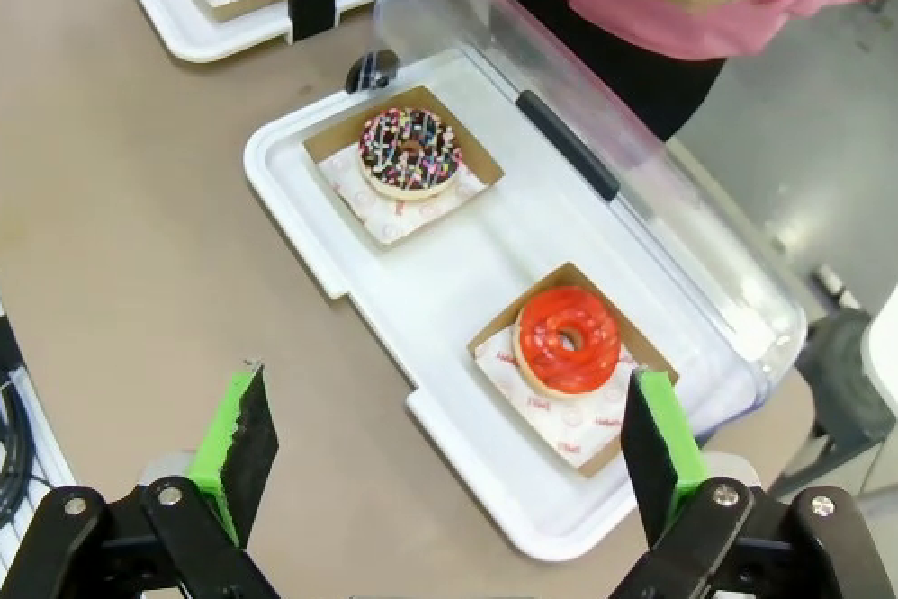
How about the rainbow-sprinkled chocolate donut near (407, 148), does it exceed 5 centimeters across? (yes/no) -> yes
